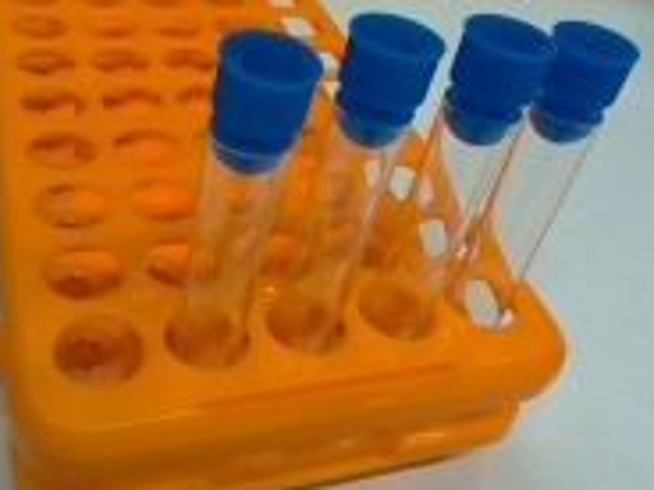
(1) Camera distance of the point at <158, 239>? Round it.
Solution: 18 centimeters
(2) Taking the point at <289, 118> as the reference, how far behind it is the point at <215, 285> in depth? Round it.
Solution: 3 centimeters
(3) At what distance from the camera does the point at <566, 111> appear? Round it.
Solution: 15 centimeters
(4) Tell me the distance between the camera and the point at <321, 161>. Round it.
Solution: 15 centimeters
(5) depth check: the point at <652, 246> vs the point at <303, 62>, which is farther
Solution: the point at <652, 246>
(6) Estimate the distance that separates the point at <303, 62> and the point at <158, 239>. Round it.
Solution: 8 centimeters
